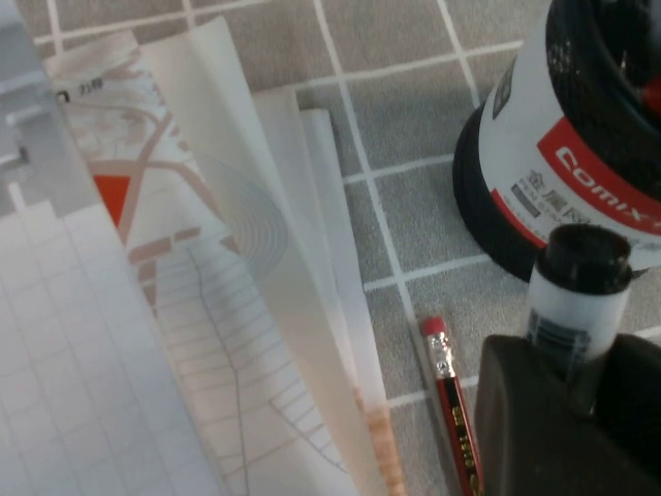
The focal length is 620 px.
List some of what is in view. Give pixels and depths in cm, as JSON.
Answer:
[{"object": "pen", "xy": [577, 295], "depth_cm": 10.6}]

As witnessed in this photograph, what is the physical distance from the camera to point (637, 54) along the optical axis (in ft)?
0.450

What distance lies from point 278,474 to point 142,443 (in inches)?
1.39

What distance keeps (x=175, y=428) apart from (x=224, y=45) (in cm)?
12.5

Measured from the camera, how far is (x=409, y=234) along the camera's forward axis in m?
0.217

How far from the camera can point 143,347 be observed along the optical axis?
14.8 cm

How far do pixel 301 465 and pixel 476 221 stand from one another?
0.331ft

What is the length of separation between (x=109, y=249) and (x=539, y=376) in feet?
0.345

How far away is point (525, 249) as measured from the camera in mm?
198

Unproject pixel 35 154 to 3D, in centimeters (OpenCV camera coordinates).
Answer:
(-7.3, -2.6, 15.9)

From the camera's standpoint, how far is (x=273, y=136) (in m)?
0.211

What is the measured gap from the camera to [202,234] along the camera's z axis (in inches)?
6.83

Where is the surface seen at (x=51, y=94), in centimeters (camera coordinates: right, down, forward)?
(-7.2, -4.3, 16.5)

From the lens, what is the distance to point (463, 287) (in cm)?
21.3

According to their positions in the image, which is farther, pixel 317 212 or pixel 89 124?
pixel 317 212

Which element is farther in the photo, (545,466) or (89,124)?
(89,124)

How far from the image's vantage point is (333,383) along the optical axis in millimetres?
176

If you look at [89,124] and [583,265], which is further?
[89,124]
